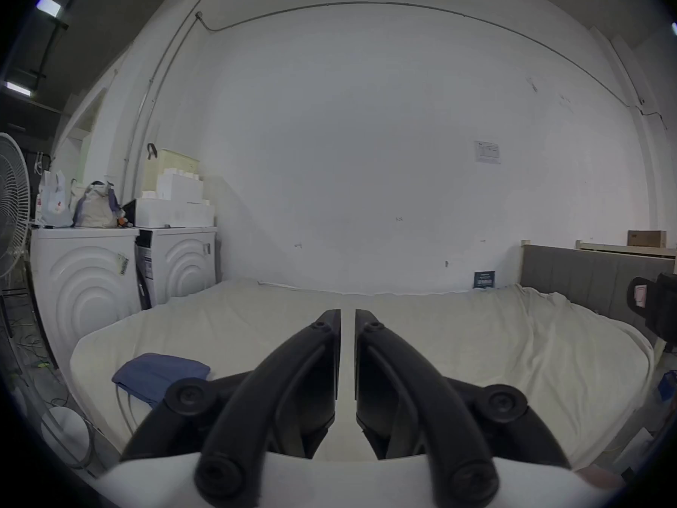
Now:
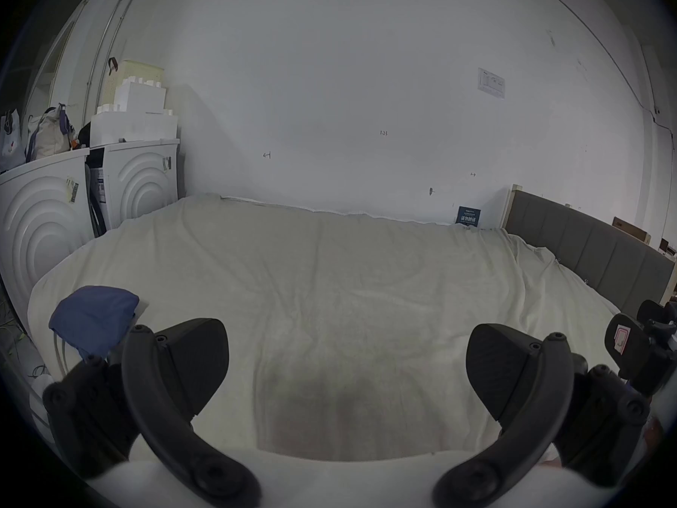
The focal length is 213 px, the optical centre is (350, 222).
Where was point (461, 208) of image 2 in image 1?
[476, 274]
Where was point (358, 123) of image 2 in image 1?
[375, 213]
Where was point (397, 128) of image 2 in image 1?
[410, 212]
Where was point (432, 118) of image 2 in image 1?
[438, 198]
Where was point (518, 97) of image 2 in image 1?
[512, 156]
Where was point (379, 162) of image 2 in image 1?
[397, 245]
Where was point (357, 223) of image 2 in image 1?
[383, 302]
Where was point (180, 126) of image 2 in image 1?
[216, 215]
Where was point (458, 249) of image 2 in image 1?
[474, 313]
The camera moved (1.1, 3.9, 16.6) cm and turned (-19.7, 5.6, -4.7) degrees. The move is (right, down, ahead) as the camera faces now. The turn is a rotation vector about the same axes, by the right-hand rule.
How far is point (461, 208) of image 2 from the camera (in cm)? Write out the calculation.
Same point in image 1: (476, 274)
Lens distortion: too large to triangulate
Depth by eye ≈ 125.1 cm
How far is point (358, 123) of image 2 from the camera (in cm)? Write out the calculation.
Same point in image 1: (375, 213)
Lens distortion: too large to triangulate
Depth by eye ≈ 109.2 cm
